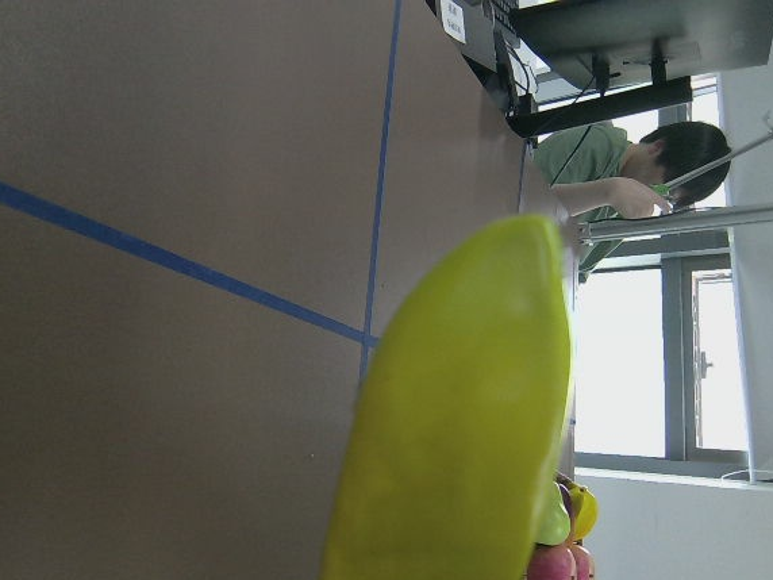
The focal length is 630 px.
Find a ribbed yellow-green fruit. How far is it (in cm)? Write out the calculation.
Position in the image: (449, 465)
Edges: (355, 416), (555, 462)
Apparent span = sqrt((555 - 355)^2 + (462 - 416)^2) = 205 px
True span: about 4.3 cm
Depth = focal length * true span / apparent span = 630 * 4.3 / 205 = 13.2 cm
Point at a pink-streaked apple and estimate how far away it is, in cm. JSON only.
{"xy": [552, 573], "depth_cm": 84.4}
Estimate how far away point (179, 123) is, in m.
0.391
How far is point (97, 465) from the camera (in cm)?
33.6
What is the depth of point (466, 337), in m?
0.130
